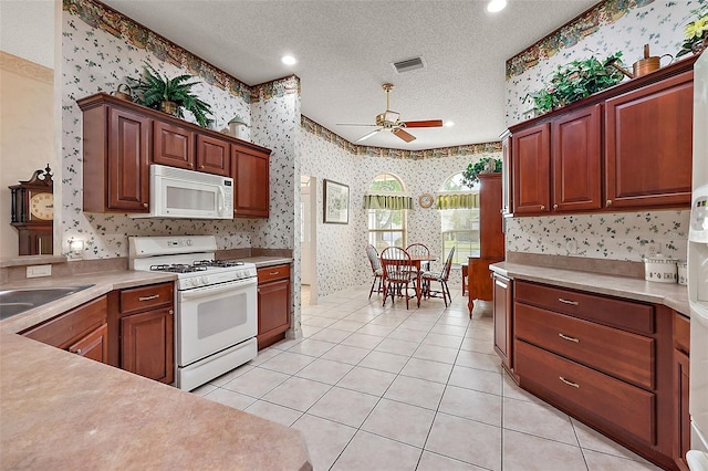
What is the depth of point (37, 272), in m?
2.149
